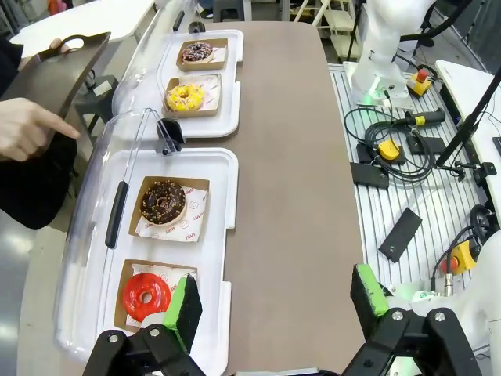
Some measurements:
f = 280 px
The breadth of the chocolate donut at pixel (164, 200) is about 9.2 centimetres.
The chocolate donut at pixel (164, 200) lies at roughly 53.9 centimetres from the camera.
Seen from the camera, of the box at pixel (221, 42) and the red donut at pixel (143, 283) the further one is the box.
